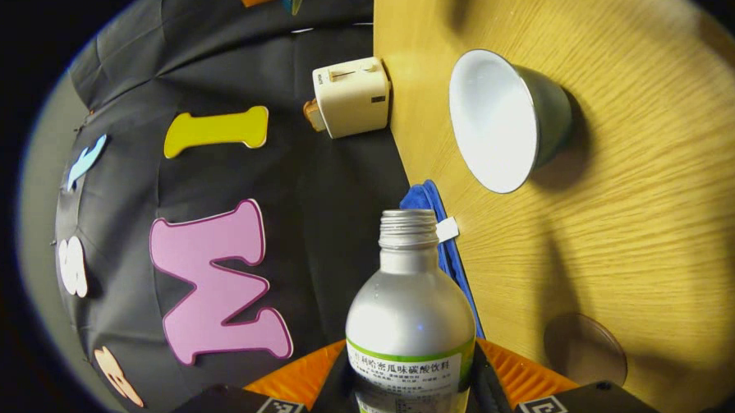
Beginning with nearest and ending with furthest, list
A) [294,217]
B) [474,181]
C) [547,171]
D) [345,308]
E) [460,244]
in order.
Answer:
[547,171] → [474,181] → [460,244] → [345,308] → [294,217]

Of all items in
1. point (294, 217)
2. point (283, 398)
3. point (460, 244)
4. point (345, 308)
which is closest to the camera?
point (283, 398)

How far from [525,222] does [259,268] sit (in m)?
0.455

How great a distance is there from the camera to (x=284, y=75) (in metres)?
0.655

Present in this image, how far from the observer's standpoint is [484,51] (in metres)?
0.089

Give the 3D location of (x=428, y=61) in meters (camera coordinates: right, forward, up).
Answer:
(0.064, 0.277, 0.206)

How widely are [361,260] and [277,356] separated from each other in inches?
10.90

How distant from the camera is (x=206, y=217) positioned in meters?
0.496

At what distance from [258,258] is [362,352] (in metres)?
0.437

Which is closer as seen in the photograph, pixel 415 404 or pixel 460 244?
pixel 415 404

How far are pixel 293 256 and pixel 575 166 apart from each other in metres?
0.473

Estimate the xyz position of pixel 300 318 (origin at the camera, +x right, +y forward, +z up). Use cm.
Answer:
(-13.2, 44.1, -22.8)

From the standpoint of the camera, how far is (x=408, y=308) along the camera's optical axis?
9.0 cm

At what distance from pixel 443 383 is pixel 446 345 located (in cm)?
2.2

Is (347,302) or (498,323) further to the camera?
(347,302)

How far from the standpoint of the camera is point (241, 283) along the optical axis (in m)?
0.448

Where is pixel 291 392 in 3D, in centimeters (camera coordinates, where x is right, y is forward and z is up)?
(-3.3, 7.3, -7.7)

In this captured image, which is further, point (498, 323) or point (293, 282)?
point (293, 282)

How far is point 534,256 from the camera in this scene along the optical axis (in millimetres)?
166

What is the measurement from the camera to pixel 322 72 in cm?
49.9

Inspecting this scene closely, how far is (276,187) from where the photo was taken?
1.778ft

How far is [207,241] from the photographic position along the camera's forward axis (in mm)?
467

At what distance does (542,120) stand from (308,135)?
585 millimetres
